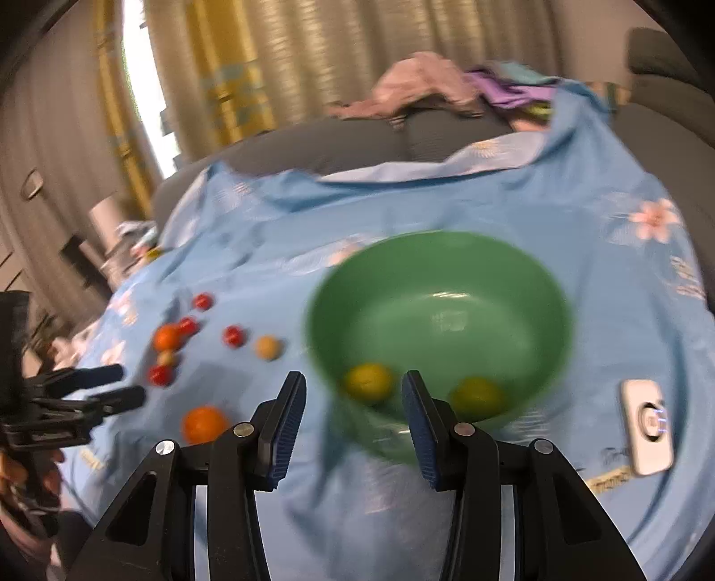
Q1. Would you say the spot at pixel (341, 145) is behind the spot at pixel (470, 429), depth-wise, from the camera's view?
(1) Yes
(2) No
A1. (1) Yes

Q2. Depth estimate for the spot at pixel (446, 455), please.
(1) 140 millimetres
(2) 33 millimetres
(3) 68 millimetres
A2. (3) 68 millimetres

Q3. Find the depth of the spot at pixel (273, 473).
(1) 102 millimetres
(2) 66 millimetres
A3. (2) 66 millimetres

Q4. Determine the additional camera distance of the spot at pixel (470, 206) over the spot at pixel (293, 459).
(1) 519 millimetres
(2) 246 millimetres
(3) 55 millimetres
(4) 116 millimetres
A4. (2) 246 millimetres

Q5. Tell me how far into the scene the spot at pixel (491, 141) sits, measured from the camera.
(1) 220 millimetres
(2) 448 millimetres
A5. (2) 448 millimetres

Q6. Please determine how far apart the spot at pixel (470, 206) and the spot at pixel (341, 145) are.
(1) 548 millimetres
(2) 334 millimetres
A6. (2) 334 millimetres

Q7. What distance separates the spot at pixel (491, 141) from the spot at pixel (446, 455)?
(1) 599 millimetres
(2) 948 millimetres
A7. (1) 599 millimetres

